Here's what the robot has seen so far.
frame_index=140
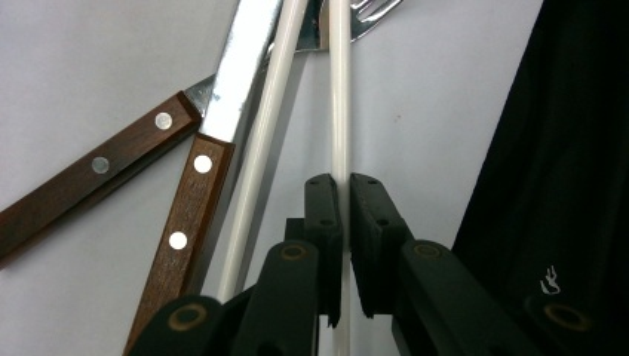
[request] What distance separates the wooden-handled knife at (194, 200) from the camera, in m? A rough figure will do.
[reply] 0.11
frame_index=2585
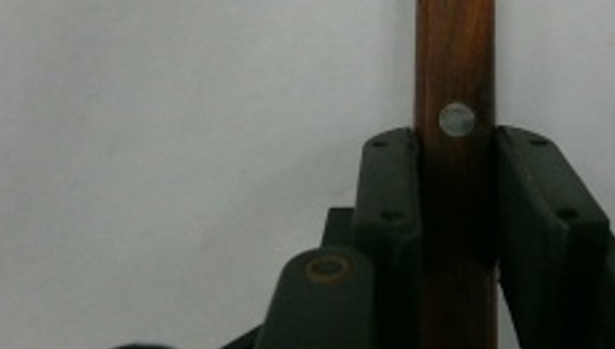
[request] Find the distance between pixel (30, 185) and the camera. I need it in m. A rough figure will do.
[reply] 0.12
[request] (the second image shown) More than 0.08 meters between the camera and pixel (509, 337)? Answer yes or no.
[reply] Yes
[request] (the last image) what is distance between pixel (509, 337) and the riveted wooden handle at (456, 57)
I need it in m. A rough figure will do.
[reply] 0.05
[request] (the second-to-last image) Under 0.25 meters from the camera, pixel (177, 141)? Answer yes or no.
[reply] Yes
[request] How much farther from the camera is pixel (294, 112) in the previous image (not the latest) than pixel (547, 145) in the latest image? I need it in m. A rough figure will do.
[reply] 0.03
